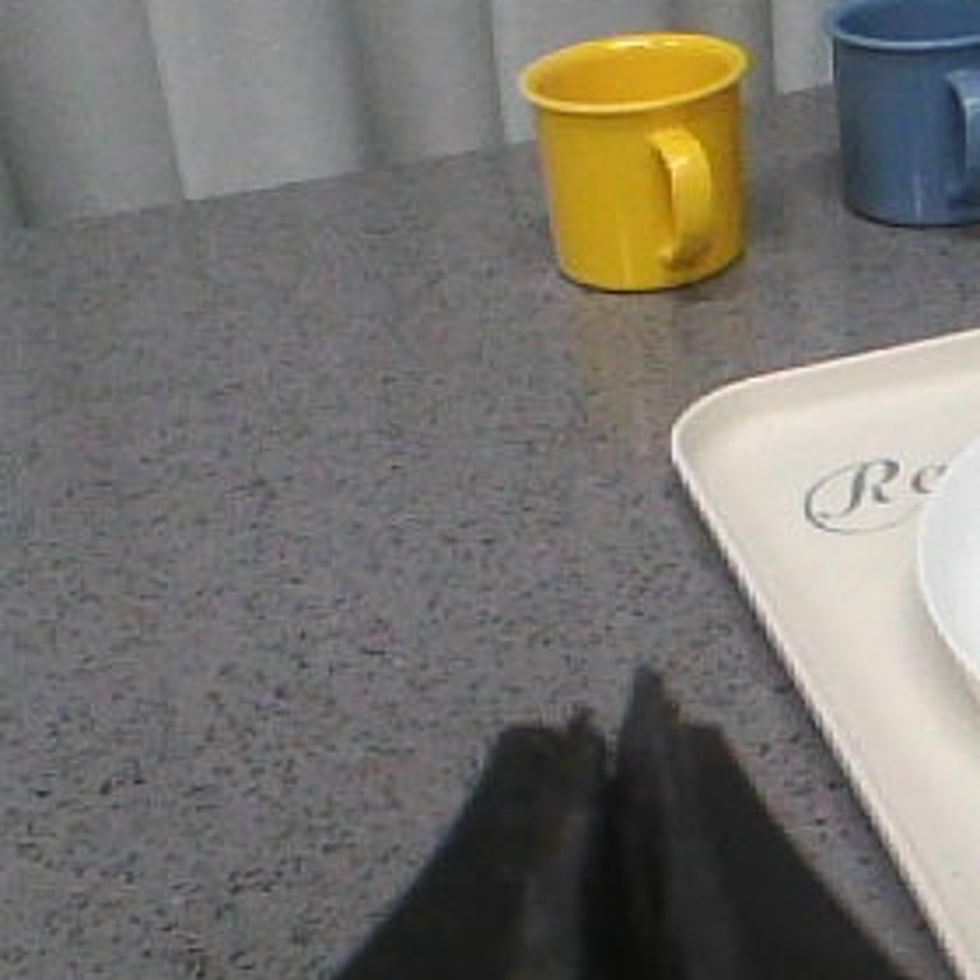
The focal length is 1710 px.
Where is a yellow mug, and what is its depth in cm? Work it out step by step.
Pixel: (603, 134)
Opposite edges: (544, 161), (740, 161)
Apparent span = 740 - 544 = 196 px
Actual span ~ 6.7 cm
Distance = focal length * actual span / apparent span = 1710 * 6.7 / 196 = 58.5 cm
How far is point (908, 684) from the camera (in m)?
0.384
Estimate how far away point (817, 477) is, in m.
0.467
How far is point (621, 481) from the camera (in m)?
0.481
